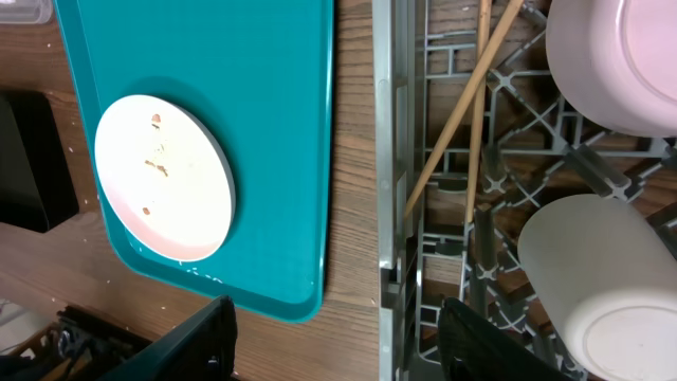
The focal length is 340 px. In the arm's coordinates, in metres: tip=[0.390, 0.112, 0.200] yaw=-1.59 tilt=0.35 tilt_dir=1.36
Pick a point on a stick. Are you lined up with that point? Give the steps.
Stick: at (482, 65)
Going straight down, the gripper lands at: (408, 176)
Offset right in the picture ≈ 0.034 m
Offset up in the picture ≈ 0.064 m
Picture right, in the arm's axes = (cos(yaw), sin(yaw)) = (cos(-1.59), sin(-1.59)) = (-0.019, -1.000)
Picture up, in the arm's axes = (-sin(yaw), cos(yaw)) = (1.000, -0.019)
Move = offset right × picture right + offset up × picture up = 0.034 × (-0.019, -1.000) + 0.064 × (1.000, -0.019) = (0.063, -0.035) m
Target = tip + move = (0.390, 0.112) + (0.063, -0.035) = (0.453, 0.077) m
Length of the move = √(0.063² + (-0.035)²) = 0.072 m
Lined up (within 0.02 m)? 0.072 ≥ 0.02, so no
